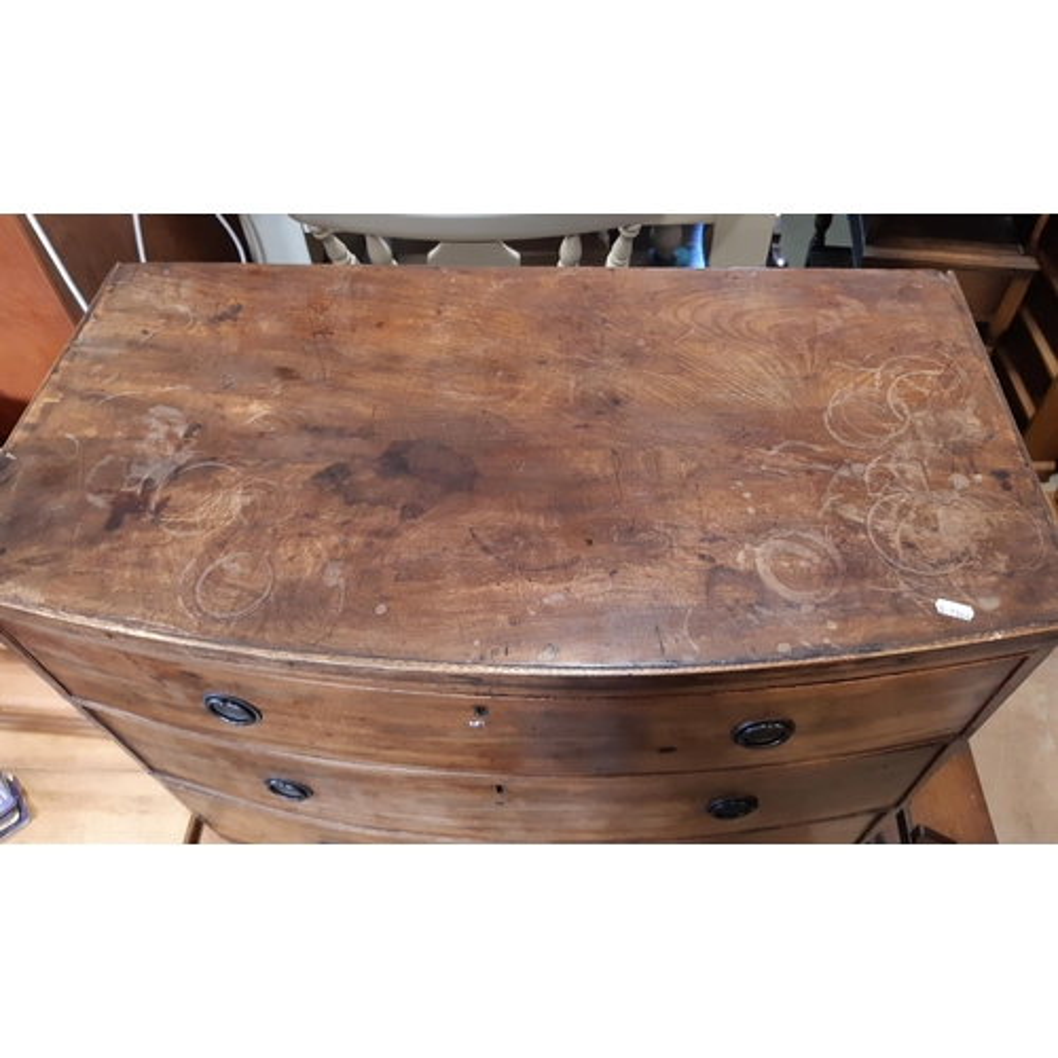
* **deeper object, the spot at (764, 538) vs the spot at (420, 309):** spot at (420, 309)
* **deeper object, the drawer front at (527, 724) vs the spot at (555, 284):** spot at (555, 284)
* **measured depth of the spot at (68, 525) (m):** 1.29
* **true distance the spot at (420, 309) to the drawer front at (527, 724) (m):** 0.50
